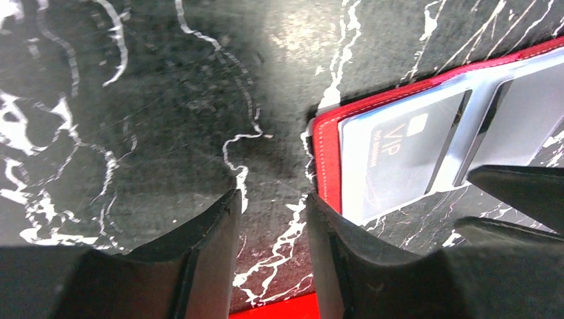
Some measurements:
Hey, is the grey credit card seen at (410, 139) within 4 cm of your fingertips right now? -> No
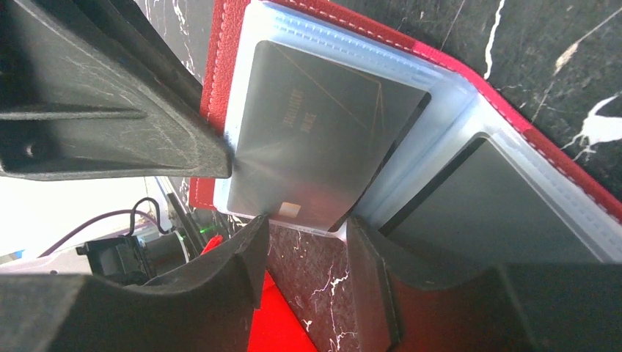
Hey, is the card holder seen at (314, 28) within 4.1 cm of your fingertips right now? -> No
